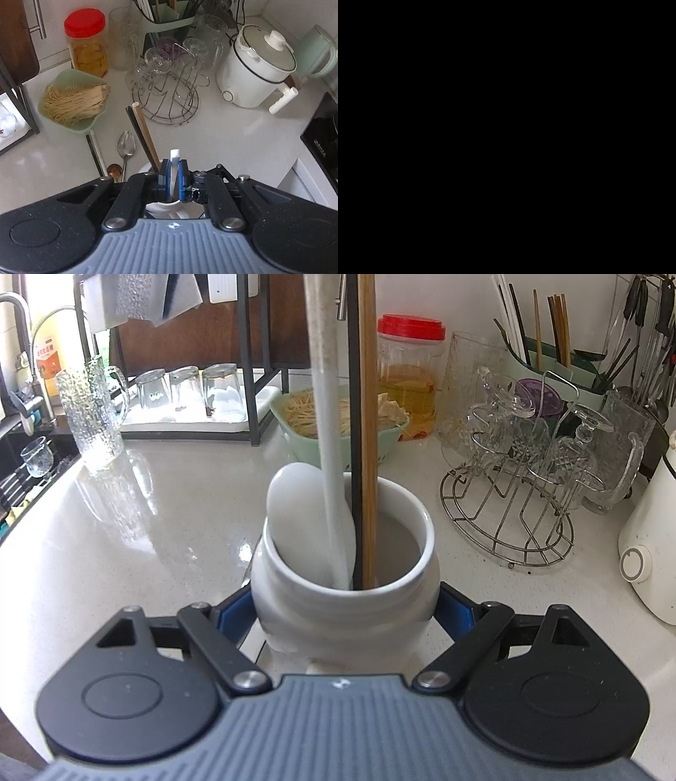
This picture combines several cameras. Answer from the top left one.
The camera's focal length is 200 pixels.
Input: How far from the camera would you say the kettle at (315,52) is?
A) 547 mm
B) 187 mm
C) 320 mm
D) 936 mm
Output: A)
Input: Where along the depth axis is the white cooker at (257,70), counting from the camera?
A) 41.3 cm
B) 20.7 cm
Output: A)
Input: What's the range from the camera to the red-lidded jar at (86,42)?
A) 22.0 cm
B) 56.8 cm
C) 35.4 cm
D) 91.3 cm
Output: C)
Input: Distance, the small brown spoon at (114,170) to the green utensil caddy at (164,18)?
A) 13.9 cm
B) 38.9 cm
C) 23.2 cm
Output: B)
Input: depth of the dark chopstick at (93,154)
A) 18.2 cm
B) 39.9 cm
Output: B)
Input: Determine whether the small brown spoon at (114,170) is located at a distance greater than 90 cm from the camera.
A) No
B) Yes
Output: A)
